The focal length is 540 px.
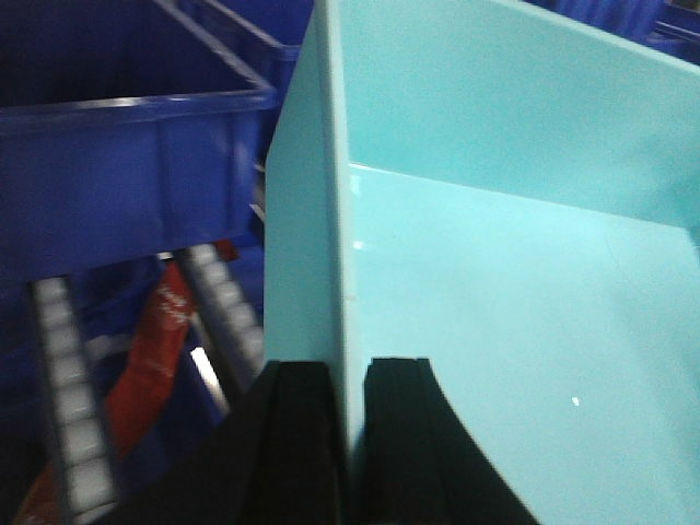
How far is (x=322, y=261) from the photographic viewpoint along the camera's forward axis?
0.140m

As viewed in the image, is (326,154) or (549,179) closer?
(326,154)

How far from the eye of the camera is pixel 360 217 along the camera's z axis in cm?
24.8

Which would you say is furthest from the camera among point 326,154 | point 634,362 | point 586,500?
point 634,362

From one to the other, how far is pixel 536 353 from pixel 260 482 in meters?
0.192

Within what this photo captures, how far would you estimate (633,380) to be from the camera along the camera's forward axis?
259mm

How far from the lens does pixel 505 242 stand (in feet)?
0.873

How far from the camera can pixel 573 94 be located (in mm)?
255

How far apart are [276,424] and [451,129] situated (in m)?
0.190

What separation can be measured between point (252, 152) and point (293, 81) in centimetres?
36.1

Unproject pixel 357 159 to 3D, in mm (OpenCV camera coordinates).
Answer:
(10, -39, 262)

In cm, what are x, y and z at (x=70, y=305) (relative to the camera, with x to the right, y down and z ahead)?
(-26.0, 6.4, 53.3)

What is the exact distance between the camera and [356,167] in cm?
26.2

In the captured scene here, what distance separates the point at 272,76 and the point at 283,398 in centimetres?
61.4

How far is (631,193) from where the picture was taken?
0.297m

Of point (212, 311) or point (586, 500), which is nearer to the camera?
point (586, 500)

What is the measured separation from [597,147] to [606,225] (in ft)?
0.168

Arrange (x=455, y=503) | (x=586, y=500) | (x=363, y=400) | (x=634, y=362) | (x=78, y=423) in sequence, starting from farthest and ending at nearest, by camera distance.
1. (x=78, y=423)
2. (x=634, y=362)
3. (x=586, y=500)
4. (x=363, y=400)
5. (x=455, y=503)

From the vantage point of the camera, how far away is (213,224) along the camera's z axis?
612 mm

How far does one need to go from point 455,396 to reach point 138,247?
0.440 metres

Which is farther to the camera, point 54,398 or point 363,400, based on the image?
point 54,398

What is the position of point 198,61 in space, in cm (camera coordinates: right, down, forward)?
(-16.2, -21.0, 63.8)

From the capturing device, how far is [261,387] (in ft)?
0.336
